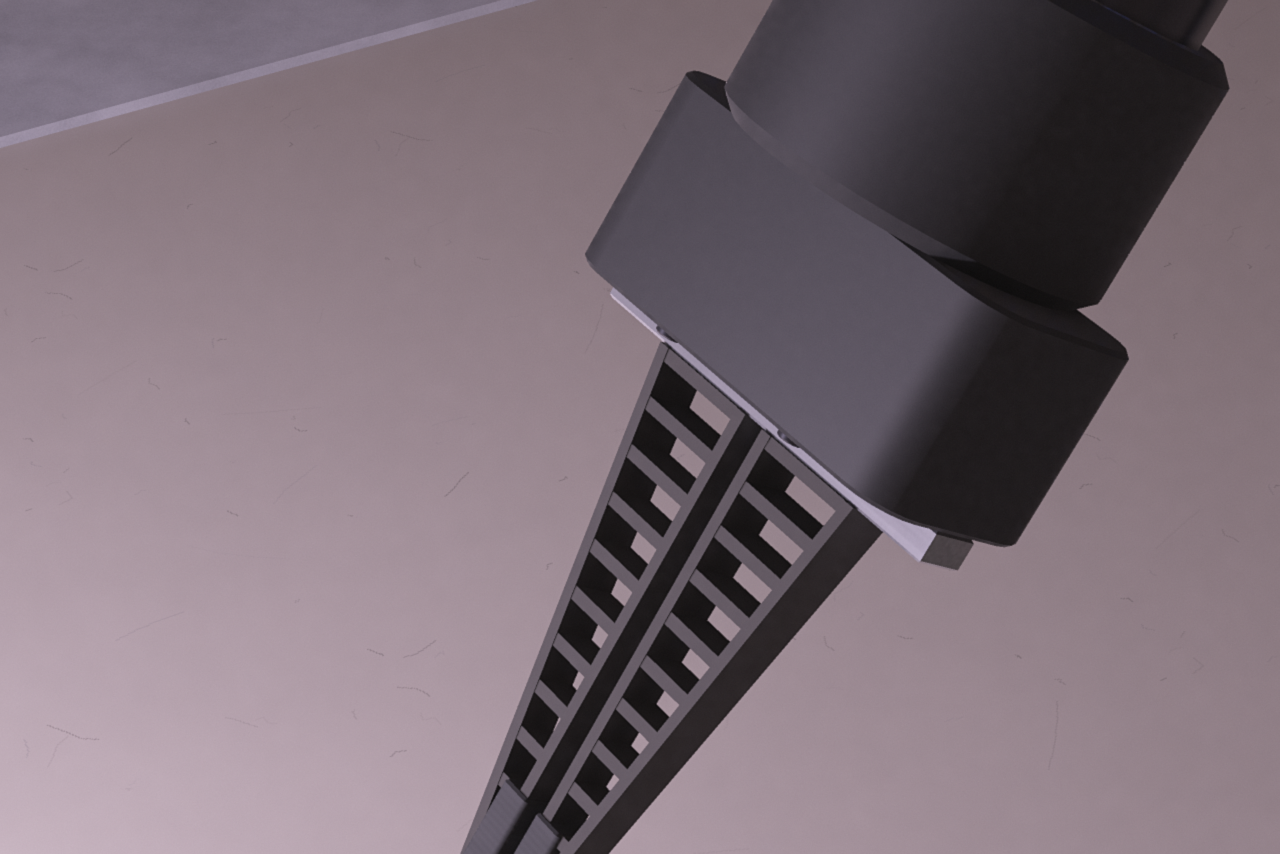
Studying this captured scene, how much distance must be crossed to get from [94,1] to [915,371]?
1.108 metres

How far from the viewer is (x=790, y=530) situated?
523 millimetres

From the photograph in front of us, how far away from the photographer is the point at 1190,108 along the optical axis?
49.8 cm

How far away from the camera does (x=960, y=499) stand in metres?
0.500

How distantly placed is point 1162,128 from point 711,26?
1055 millimetres

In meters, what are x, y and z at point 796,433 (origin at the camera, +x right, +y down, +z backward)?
(0.025, 0.001, -0.505)

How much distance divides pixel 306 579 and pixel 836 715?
204 millimetres

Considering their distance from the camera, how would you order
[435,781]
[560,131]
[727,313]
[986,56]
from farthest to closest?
1. [560,131]
2. [435,781]
3. [727,313]
4. [986,56]

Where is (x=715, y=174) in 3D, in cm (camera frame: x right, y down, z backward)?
(1.2, -4.1, -52.7)

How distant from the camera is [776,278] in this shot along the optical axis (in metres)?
0.514

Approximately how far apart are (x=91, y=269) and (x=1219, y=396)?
0.470m

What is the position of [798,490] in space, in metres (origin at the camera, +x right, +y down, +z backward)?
(0.061, 0.024, -1.230)

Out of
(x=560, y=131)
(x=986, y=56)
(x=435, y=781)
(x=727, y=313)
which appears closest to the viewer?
(x=986, y=56)

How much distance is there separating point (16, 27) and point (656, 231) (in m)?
1.038

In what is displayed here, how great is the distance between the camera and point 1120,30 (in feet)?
1.591

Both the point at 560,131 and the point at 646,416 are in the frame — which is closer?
the point at 646,416

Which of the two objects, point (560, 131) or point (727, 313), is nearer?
point (727, 313)

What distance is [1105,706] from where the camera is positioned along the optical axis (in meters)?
1.128

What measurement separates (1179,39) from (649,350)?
813 millimetres

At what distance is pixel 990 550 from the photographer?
120.1 centimetres

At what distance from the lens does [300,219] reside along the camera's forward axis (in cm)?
138.8

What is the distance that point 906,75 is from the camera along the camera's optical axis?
488mm

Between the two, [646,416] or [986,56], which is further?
[646,416]
